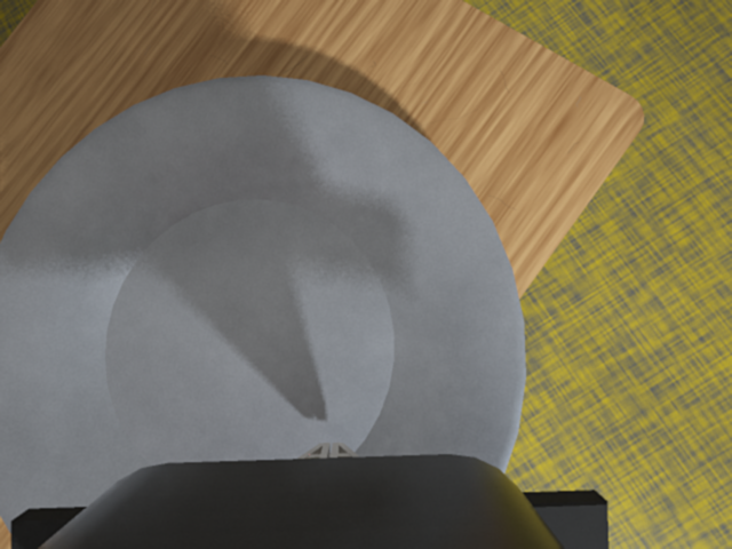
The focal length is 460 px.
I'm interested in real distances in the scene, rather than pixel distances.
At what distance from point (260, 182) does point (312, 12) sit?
0.255 ft

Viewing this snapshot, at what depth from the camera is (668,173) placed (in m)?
0.17

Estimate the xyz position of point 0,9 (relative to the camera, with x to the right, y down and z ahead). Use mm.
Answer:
(-168, -122, 211)

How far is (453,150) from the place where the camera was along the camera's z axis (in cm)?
17.6

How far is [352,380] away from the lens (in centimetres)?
16.5

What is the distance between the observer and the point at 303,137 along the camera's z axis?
0.558ft

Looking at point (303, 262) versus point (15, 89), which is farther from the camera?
point (15, 89)

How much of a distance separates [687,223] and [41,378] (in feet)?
0.79

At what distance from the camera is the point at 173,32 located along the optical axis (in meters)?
0.20

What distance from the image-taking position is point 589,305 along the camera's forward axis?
0.16 metres

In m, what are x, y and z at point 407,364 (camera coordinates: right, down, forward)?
(0.015, 0.032, 0.162)

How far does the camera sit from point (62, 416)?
170mm

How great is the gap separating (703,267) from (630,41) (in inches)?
3.48

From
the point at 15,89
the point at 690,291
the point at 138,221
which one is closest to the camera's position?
the point at 690,291

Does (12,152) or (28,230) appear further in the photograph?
(12,152)

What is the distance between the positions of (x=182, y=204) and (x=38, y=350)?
76mm

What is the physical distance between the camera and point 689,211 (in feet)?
0.54
